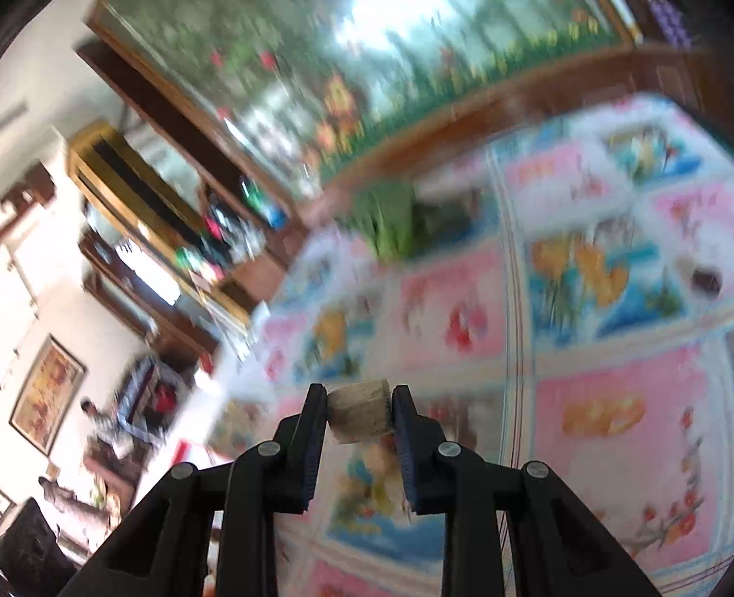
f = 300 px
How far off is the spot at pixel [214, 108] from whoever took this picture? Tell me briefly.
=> Looks like 1093 mm.
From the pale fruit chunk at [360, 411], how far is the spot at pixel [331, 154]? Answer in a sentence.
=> It comes to 1295 mm.
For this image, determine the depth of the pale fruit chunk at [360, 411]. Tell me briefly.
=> 102 mm or so.
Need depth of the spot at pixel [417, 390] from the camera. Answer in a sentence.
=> It's 215 mm away.
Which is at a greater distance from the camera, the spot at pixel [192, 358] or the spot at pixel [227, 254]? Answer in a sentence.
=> The spot at pixel [192, 358] sits farther back.
